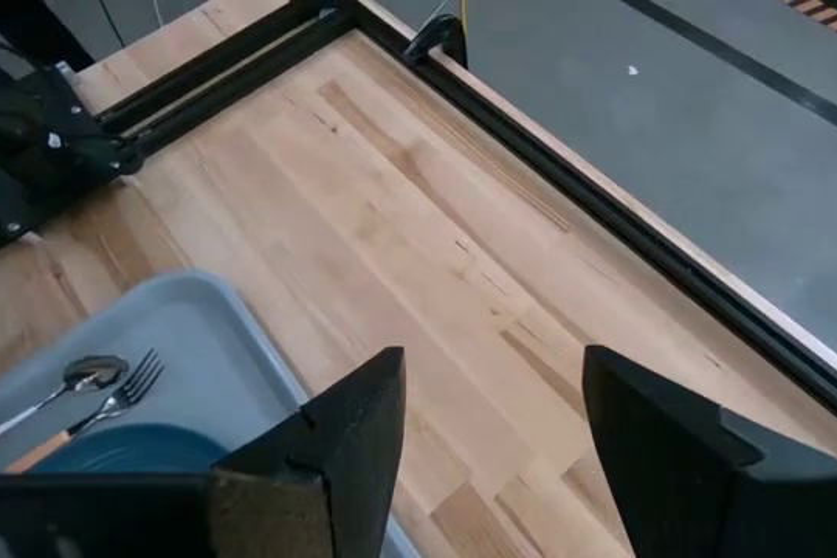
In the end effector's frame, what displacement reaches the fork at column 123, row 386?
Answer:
Left 292 mm, then down 178 mm, then forward 271 mm.
